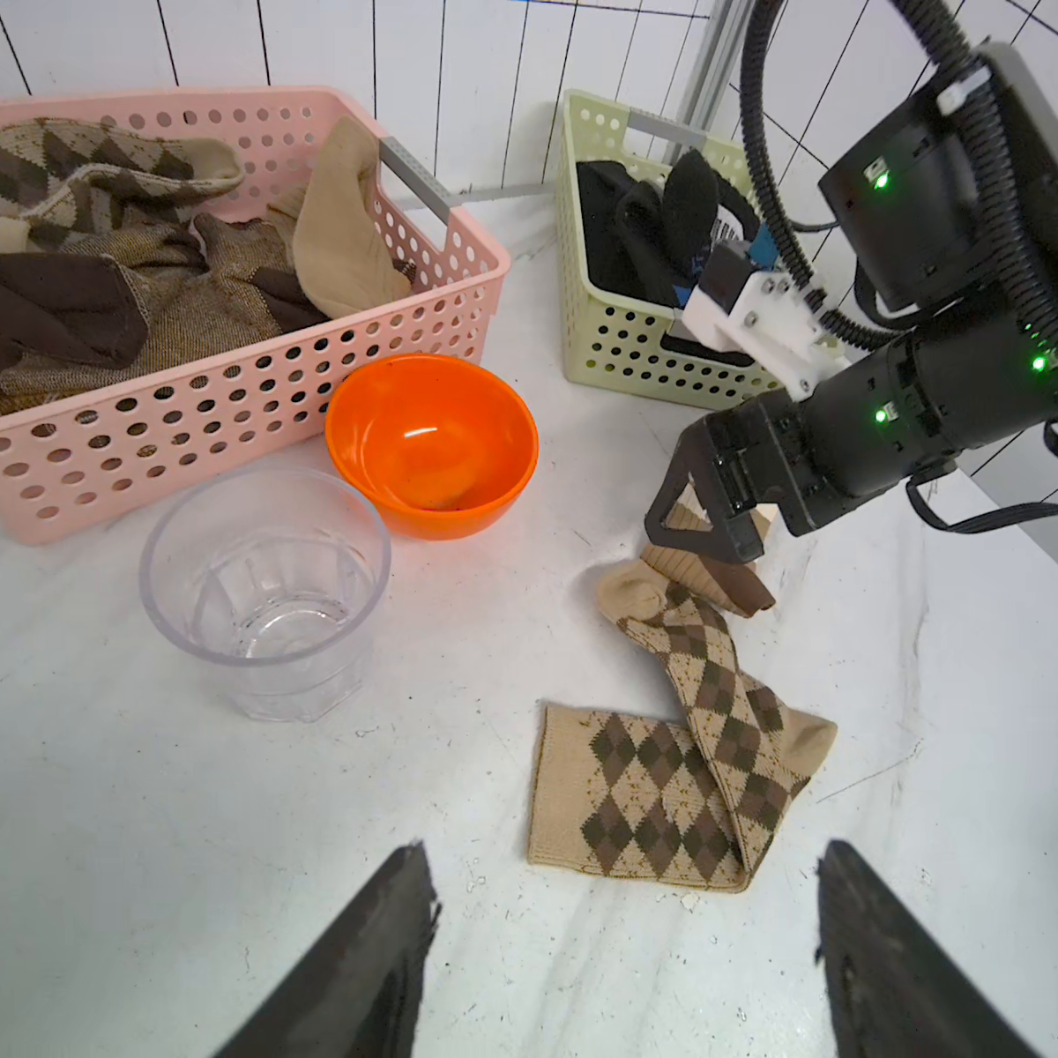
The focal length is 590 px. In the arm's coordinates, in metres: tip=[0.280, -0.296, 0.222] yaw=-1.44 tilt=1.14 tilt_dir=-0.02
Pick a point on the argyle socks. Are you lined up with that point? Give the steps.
Argyle socks: pixel (644, 795)
Spot straight below the gripper: (451, 953)
Error right in the picture ≈ 0.086 m
Error up in the picture ≈ 0.065 m
Picture right, in the arm's axes = (cos(yaw), sin(yaw)) = (cos(-1.44), sin(-1.44)) = (0.130, -0.991)
Picture up, in the arm's axes = (-sin(yaw), cos(yaw)) = (0.991, 0.130)
Move = error right × picture right + error up × picture up = 0.086 × (0.130, -0.991) + 0.065 × (0.991, 0.130) = (0.076, -0.077) m
New position = tip + move = (0.280, -0.296) + (0.076, -0.077) = (0.356, -0.373) m
Length of the move = √(0.076² + (-0.077)²) = 0.108 m
Lined up (within 0.02 m)? 0.108 ≥ 0.02, so no
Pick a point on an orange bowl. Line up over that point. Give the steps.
Orange bowl: pixel (431, 438)
Spot straight below the gripper: (451, 953)
Error right in the picture ≈ -0.053 m
Error up in the picture ≈ 0.243 m
Picture right, in the arm's axes = (cos(yaw), sin(yaw)) = (cos(-1.44), sin(-1.44)) = (0.130, -0.991)
Picture up, in the arm's axes = (-sin(yaw), cos(yaw)) = (0.991, 0.130)
Move = error right × picture right + error up × picture up = -0.053 × (0.130, -0.991) + 0.243 × (0.991, 0.130) = (0.234, 0.084) m
New position = tip + move = (0.280, -0.296) + (0.234, 0.084) = (0.514, -0.212) m
Length of the move = √(0.234² + 0.084²) = 0.249 m
Lined up before the move (within 0.02 m)? 0.249 ≥ 0.02, so no
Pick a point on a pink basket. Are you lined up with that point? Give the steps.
Pink basket: pixel (495, 266)
Spot straight below the gripper: (451, 953)
Error right in the picture ≈ -0.034 m (measured in the arm's xy plane; from this camera angle, the point appears right of the landing spot)
Error up in the picture ≈ 0.323 m
Picture right, in the arm's axes = (cos(yaw), sin(yaw)) = (cos(-1.44), sin(-1.44)) = (0.130, -0.991)
Picture up, in the arm's axes = (-sin(yaw), cos(yaw)) = (0.991, 0.130)
Move = error right × picture right + error up × picture up = -0.034 × (0.130, -0.991) + 0.323 × (0.991, 0.130) = (0.316, 0.076) m
New position = tip + move = (0.280, -0.296) + (0.316, 0.076) = (0.596, -0.220) m
Length of the move = √(0.316² + 0.076²) = 0.325 m
Lined up (within 0.02 m)? 0.325 ≥ 0.02, so no
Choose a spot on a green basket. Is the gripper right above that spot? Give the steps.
Green basket: pixel (607, 339)
Spot straight below the gripper: (451, 953)
Error right in the picture ≈ 0.052 m
Error up in the picture ≈ 0.340 m
Picture right, in the arm's axes = (cos(yaw), sin(yaw)) = (cos(-1.44), sin(-1.44)) = (0.130, -0.991)
Picture up, in the arm's axes = (-sin(yaw), cos(yaw)) = (0.991, 0.130)
Move = error right × picture right + error up × picture up = 0.052 × (0.130, -0.991) + 0.340 × (0.991, 0.130) = (0.344, -0.007) m
New position = tip + move = (0.280, -0.296) + (0.344, -0.007) = (0.624, -0.303) m
Length of the move = √(0.344² + (-0.007)²) = 0.344 m
Lined up (within 0.02 m)? 0.344 ≥ 0.02, so no
